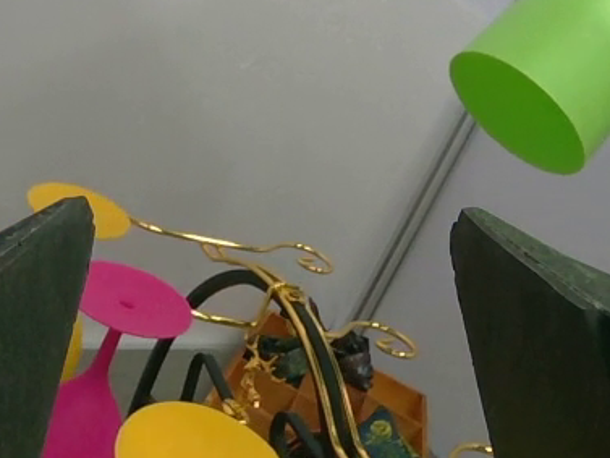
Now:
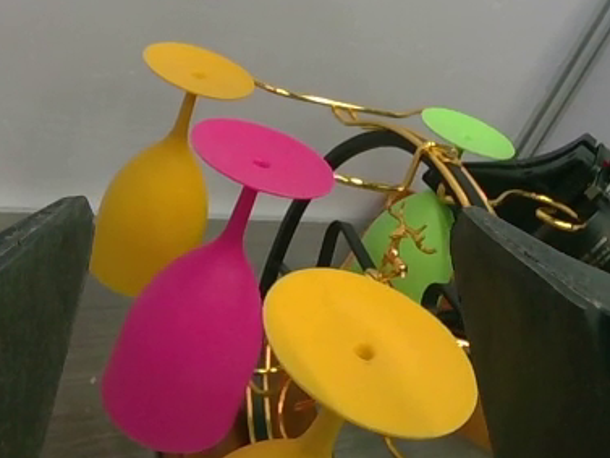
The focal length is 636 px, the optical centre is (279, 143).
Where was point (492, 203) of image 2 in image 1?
[332, 336]
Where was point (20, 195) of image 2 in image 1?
out of view
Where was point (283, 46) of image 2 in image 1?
[158, 180]
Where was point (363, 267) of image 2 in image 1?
[221, 398]
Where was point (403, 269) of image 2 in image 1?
[257, 399]
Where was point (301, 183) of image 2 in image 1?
[162, 323]
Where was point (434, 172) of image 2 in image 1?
[281, 310]
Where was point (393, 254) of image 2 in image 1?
[248, 385]
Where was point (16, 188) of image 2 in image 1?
out of view
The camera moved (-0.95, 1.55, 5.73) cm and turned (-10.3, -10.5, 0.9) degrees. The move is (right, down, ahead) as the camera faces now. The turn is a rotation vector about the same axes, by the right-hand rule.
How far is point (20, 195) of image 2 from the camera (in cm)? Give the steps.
Match in image 1: out of view, so can't triangulate
Depth: about 64.6 cm
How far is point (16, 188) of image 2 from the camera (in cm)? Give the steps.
Match in image 1: out of view, so can't triangulate
Depth: about 64.2 cm
